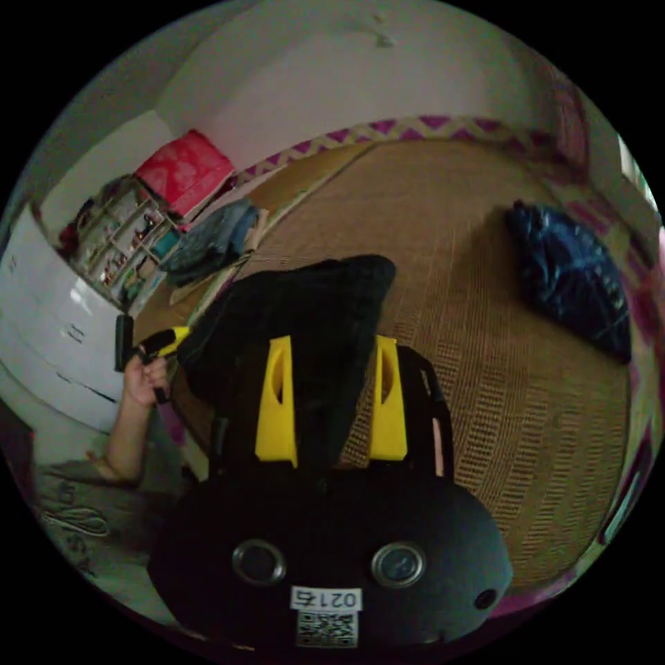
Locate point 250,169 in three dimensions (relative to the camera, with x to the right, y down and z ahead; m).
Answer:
(-1.360, -2.760, 2.452)

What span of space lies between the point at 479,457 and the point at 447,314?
0.843ft

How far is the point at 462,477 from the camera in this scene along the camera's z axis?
0.202 meters

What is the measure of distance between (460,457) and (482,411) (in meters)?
0.079

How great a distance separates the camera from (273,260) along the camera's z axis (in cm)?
68.0

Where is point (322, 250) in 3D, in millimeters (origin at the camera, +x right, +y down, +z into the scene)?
(-31, -260, 597)

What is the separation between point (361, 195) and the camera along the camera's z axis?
73.6 cm

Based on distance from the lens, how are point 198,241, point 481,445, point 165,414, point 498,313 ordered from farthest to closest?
1. point 198,241
2. point 165,414
3. point 498,313
4. point 481,445

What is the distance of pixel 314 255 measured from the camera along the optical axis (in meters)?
0.600

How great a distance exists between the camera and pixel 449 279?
1.246 ft

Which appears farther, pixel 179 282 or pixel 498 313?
pixel 179 282

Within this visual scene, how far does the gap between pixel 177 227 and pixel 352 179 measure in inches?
137.42

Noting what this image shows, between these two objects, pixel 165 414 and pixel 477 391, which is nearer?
pixel 477 391

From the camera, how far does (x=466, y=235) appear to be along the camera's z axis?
0.426 m

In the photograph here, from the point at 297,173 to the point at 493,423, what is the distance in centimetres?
204.4

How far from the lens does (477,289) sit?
0.342 m

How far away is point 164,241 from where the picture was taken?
8.446 ft

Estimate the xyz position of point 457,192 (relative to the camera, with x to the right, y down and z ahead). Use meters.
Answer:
(0.478, -0.530, 0.545)

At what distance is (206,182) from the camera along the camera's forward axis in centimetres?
230.5

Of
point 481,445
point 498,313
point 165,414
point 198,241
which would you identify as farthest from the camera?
point 198,241

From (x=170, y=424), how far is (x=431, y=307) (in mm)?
848

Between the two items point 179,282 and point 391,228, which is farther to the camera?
point 179,282

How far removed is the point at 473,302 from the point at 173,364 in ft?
3.206
